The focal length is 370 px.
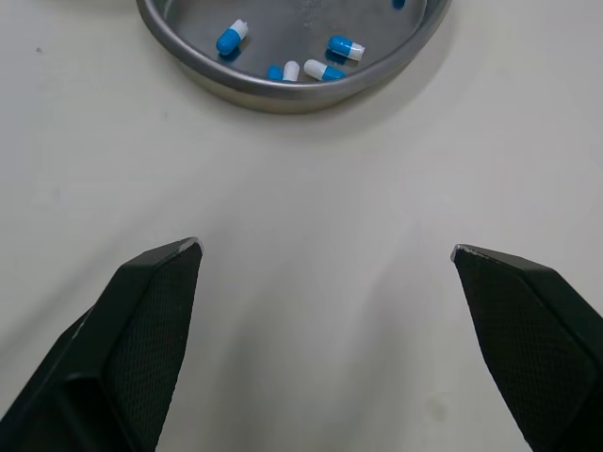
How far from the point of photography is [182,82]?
6.30 inches

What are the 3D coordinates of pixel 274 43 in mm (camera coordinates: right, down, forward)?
(-13, -90, 179)

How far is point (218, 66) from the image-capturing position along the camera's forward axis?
141 mm

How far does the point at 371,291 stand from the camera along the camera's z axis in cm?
14.2

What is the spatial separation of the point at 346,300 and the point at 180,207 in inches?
2.84

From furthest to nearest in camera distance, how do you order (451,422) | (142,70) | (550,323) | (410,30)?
(410,30)
(142,70)
(451,422)
(550,323)

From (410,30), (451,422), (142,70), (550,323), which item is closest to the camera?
(550,323)

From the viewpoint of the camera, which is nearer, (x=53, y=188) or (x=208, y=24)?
(x=53, y=188)

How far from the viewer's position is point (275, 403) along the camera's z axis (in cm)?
12.3

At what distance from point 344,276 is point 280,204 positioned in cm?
3.8

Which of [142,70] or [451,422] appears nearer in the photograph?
[451,422]

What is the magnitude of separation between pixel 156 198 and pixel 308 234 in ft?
0.195

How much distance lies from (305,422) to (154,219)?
0.089 meters

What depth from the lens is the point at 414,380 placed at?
132mm

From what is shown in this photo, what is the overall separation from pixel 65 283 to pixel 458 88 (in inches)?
7.73

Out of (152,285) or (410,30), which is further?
(410,30)

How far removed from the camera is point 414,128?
0.176 meters

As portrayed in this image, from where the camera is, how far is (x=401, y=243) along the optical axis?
15.0 cm

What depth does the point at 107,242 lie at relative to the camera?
13.1 cm

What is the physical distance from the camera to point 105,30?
0.161m

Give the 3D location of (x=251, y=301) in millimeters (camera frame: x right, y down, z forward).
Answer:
(-18, 26, 132)

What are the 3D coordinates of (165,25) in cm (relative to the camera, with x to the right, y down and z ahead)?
(-5.3, -7.9, 14.2)

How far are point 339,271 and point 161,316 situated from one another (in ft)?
0.269
